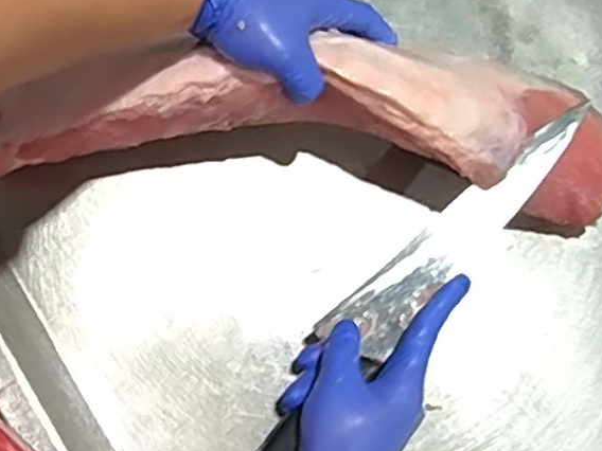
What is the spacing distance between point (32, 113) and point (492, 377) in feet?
1.24

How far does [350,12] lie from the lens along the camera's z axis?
470mm

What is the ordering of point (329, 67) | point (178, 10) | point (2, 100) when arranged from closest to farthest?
point (178, 10) < point (329, 67) < point (2, 100)

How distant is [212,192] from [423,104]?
18.4cm

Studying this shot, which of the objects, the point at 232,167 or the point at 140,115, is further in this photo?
the point at 232,167

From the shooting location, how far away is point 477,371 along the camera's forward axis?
0.53m

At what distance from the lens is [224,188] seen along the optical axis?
1.802 ft

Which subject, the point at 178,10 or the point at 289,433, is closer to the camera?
the point at 178,10

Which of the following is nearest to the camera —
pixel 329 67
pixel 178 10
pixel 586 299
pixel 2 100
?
pixel 178 10

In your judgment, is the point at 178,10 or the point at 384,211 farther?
the point at 384,211

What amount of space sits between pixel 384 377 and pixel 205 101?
210 millimetres

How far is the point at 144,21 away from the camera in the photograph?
391mm

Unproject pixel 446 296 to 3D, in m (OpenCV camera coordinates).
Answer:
(0.095, 0.047, 0.464)

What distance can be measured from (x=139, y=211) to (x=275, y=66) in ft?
0.59

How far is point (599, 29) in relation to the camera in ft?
1.88

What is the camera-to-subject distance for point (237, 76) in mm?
448

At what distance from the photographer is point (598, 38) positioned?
1.873ft

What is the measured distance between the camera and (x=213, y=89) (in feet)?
1.48

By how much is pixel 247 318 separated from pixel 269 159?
12.5cm

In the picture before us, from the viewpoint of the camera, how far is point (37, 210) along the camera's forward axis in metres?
0.54

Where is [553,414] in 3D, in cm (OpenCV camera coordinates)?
(18.5, 13.8, 52.0)

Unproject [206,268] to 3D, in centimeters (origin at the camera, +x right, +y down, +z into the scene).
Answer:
(-7.3, 3.3, 54.1)

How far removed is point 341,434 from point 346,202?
19.2cm
